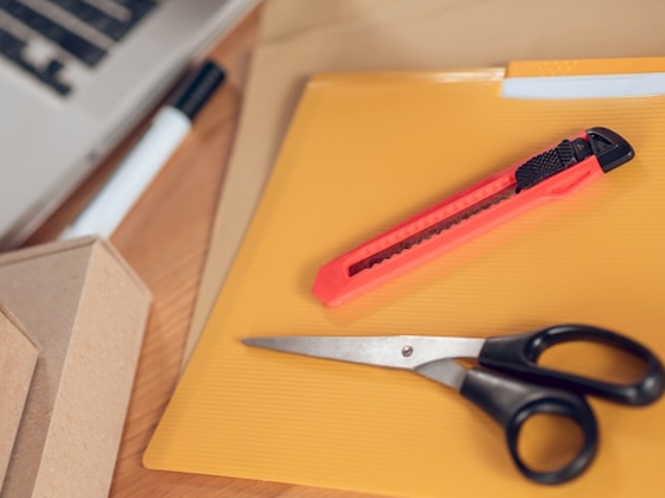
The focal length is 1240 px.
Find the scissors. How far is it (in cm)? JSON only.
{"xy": [501, 379], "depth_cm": 46.5}
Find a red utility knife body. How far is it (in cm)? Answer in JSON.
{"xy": [470, 213], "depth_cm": 50.7}
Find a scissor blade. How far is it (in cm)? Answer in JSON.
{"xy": [373, 348], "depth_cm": 49.5}
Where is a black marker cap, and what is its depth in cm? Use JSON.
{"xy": [199, 89], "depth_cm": 60.4}
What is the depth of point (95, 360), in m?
0.513
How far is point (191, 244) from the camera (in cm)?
57.1
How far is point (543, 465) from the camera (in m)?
0.458
